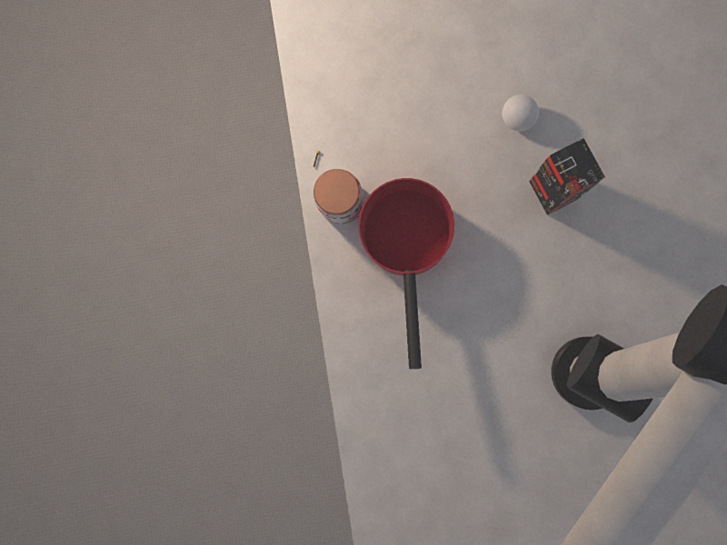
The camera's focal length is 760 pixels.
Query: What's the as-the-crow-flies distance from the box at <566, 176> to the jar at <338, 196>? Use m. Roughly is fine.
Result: 0.4m
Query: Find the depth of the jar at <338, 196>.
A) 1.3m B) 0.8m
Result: A)
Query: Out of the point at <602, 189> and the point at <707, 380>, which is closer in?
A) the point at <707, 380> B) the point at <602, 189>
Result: A)
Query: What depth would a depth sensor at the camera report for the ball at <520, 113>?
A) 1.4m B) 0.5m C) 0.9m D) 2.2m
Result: A)
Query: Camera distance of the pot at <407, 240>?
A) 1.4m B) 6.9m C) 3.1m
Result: A)
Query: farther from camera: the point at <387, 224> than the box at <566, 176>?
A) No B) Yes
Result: B)
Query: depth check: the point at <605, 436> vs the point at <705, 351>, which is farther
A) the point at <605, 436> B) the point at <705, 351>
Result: A)
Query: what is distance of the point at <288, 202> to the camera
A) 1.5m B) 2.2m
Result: B)
